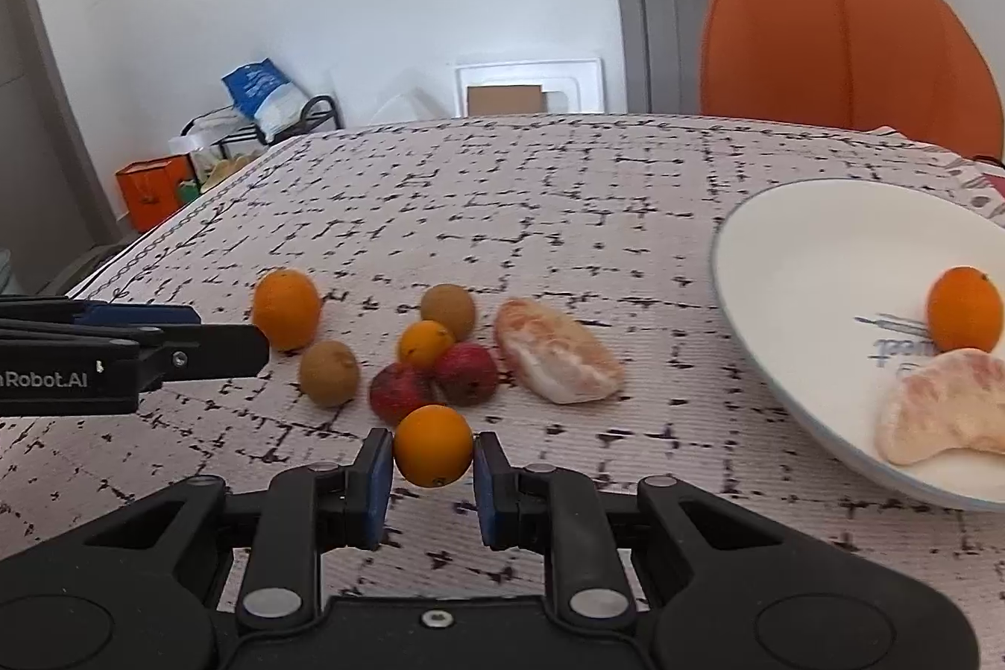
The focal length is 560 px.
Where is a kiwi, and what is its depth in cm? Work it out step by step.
Pixel: (328, 374)
Opposite edges: (329, 340), (329, 408)
Size in the image = 408 - 340 = 68 px
Physical size ≈ 2.7 cm
Distance from the camera = focal length × physical size / size in the image = 560 × 2.7 / 68 = 22.2 cm
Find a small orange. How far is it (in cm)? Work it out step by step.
Pixel: (431, 444)
Opposite edges: (432, 405), (432, 487)
Size in the image = 487 - 405 = 82 px
Physical size ≈ 2.0 cm
Distance from the camera = focal length × physical size / size in the image = 560 × 2.0 / 82 = 13.7 cm
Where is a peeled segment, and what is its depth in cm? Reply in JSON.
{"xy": [547, 350], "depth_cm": 20.1}
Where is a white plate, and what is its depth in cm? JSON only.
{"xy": [824, 273], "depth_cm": 21.6}
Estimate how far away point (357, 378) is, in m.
0.222
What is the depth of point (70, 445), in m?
0.226
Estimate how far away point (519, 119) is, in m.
0.484
